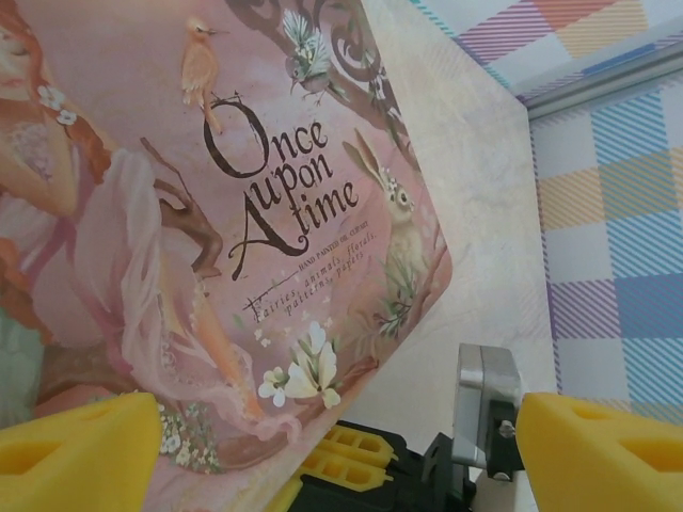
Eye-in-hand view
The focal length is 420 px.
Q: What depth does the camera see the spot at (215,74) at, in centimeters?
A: The spot at (215,74) sits about 13.7 cm away.
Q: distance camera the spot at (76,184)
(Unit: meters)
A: Approximately 0.105 m.
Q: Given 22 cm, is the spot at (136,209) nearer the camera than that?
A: Yes
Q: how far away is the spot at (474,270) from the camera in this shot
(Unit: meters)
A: Looks like 0.451 m.
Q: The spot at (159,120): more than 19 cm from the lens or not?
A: No
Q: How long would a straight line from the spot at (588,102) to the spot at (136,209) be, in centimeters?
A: Somewhere around 73.8 cm.
